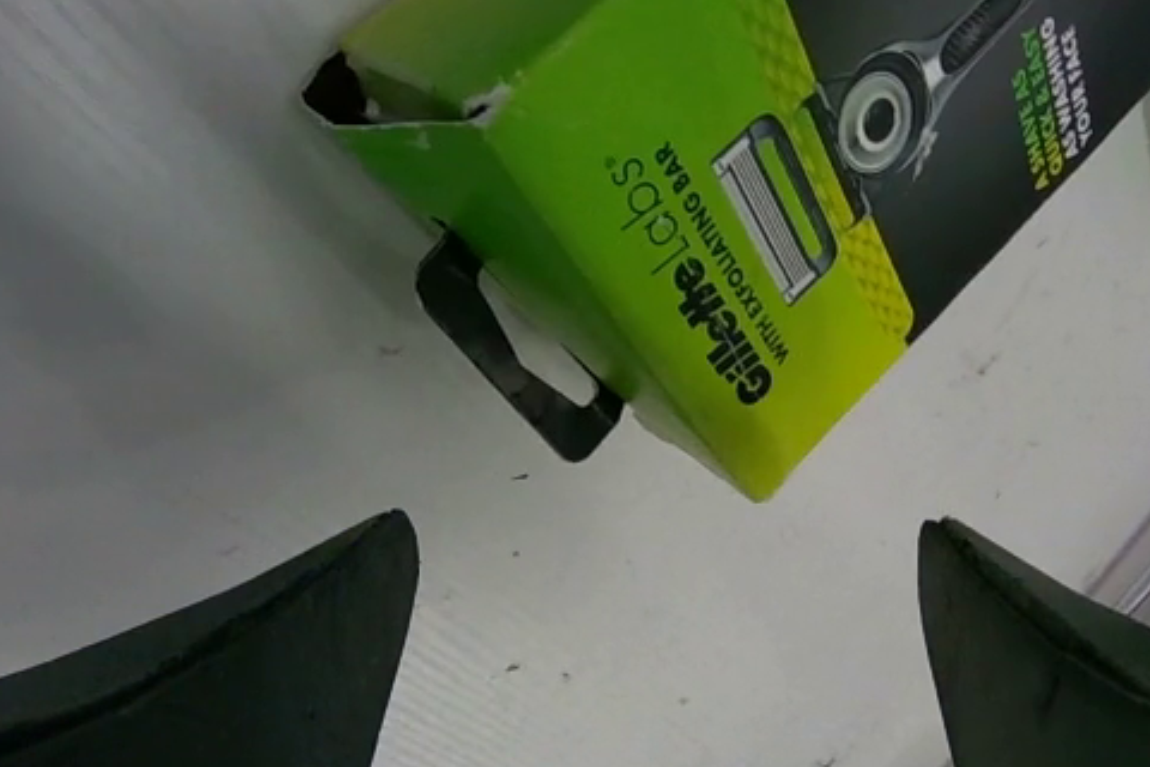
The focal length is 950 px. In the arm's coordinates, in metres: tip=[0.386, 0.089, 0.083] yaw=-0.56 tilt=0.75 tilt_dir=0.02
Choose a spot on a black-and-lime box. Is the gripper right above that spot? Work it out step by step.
Black-and-lime box: at (736, 94)
Going straight down, the gripper lands at: (560, 442)
Gap right in the picture ~ 0.022 m
Gap up in the picture ~ 0.062 m
Picture right, in the arm's axes = (cos(yaw), sin(yaw)) = (cos(-0.56), sin(-0.56)) = (0.847, -0.531)
Picture up, in the arm's axes = (-sin(yaw), cos(yaw)) = (0.531, 0.847)
Move = gap right * picture right + gap up * picture up = 0.022 * (0.847, -0.531) + 0.062 * (0.531, 0.847) = (0.052, 0.041) m
Target = tip + move = (0.386, 0.089) + (0.052, 0.041) = (0.438, 0.130) m
Distance to move = sqrt(0.052**2 + 0.041**2) = 0.066 m
Lined up (within 0.02 m)? 0.066 >= 0.02, so no
